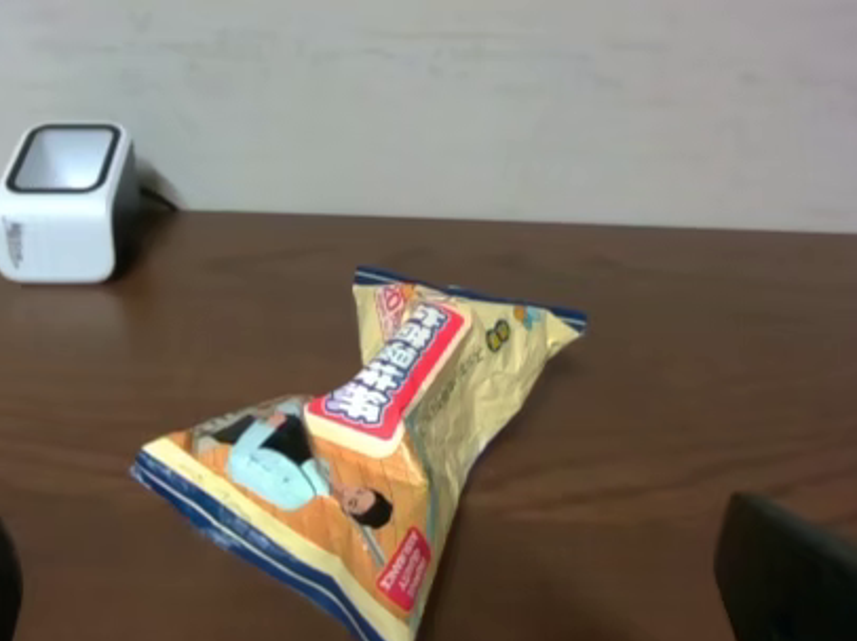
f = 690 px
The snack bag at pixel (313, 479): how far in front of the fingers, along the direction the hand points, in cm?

14.1 centimeters

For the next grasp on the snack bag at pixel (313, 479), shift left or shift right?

left

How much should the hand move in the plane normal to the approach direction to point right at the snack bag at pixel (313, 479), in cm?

left by 1.6 centimeters, down by 9.3 centimeters

